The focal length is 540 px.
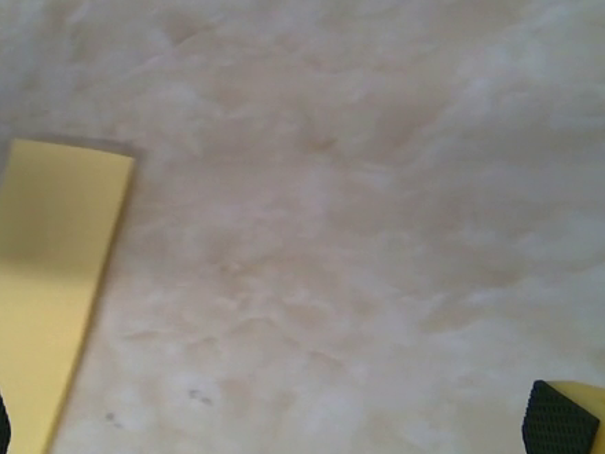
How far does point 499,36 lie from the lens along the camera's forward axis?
0.978ft

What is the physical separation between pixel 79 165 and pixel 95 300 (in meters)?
0.10

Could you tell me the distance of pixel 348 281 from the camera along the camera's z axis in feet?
0.92

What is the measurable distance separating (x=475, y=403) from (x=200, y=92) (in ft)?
0.79

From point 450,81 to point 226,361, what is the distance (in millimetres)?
193

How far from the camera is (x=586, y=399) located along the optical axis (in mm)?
84

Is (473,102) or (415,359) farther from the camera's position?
(473,102)

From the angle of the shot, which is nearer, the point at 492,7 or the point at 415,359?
the point at 415,359

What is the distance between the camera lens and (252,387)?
0.28 m

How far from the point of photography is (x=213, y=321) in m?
0.29

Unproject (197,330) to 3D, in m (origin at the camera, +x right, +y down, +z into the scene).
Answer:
(-0.058, 0.057, 0.296)

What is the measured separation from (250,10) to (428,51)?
0.411 feet

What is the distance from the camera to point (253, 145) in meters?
0.32

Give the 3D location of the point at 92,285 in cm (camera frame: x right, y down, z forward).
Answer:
(-12.9, 3.6, 32.5)

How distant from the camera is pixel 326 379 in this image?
0.27m

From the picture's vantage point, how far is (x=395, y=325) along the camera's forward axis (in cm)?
26.7

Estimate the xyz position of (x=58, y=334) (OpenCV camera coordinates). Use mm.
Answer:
(-148, 66, 321)

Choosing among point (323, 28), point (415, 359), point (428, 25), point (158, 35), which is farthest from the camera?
point (158, 35)

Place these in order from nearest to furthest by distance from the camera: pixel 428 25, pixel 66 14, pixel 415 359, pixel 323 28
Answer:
pixel 415 359, pixel 428 25, pixel 323 28, pixel 66 14

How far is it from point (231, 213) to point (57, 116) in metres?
0.17

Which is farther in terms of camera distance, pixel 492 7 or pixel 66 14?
pixel 66 14

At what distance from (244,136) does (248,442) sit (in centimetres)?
17.1

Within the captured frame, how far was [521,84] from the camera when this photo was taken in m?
0.29
